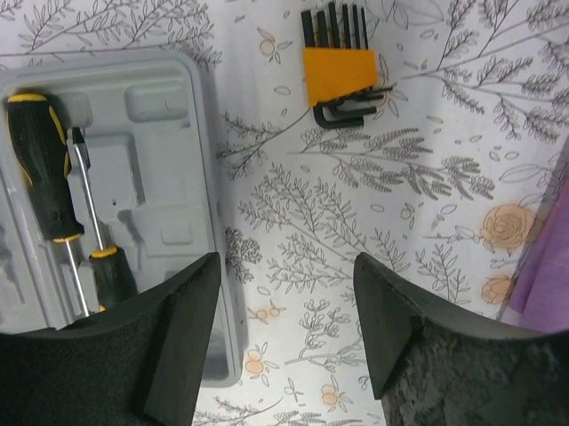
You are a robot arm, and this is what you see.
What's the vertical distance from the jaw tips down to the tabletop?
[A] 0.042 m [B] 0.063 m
B
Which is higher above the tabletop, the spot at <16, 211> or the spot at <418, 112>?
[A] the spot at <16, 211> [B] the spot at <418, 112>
A
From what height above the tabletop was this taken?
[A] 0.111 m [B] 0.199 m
B
